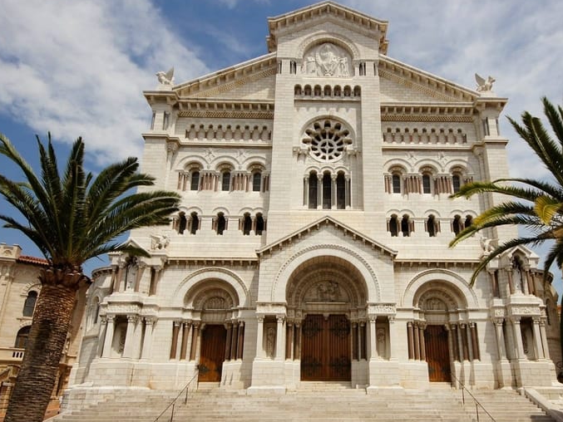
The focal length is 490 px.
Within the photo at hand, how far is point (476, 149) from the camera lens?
92.9 feet

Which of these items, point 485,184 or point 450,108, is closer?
point 485,184

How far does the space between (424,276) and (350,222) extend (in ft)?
16.3

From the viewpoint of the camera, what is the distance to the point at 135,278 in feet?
85.1

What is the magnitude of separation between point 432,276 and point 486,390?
6082 mm

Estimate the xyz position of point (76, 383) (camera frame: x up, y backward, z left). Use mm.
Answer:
(-9490, -28467, 11180)

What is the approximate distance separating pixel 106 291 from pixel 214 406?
40.6ft

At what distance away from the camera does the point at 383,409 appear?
18886mm

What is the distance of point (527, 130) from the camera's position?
14.9 meters

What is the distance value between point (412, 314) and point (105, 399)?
1474 centimetres

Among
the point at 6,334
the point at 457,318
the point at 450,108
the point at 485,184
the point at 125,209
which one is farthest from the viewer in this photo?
the point at 6,334

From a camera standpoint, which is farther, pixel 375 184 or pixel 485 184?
pixel 375 184

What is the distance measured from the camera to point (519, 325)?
23.1 metres

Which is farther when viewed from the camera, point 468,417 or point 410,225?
point 410,225

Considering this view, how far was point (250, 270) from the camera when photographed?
26.0 metres

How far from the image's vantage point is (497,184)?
25696 mm

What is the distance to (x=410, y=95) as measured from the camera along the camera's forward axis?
99.5 ft

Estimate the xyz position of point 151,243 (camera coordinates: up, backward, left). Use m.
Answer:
(-1.72, -26.64, 6.71)

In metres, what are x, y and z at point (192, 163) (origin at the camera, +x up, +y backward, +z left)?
(2.82, -29.66, 5.16)

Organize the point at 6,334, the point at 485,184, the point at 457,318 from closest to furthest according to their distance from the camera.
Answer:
the point at 485,184 < the point at 457,318 < the point at 6,334

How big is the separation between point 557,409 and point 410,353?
7.16m

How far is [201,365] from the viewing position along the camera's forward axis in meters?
25.6

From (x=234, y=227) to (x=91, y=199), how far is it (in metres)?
11.6
